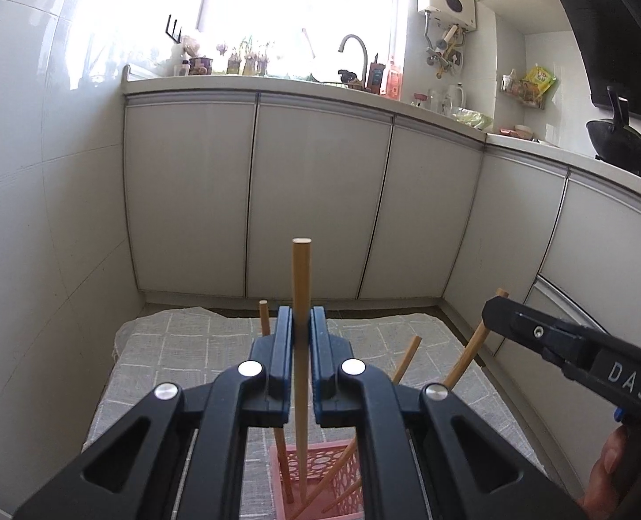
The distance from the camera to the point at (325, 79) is 94.2 centimeters.
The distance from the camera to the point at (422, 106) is 116.0 centimeters.
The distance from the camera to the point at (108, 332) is 55.7 centimeters.
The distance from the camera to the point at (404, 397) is 6.4 centimeters.
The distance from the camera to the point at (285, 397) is 6.4 centimeters.
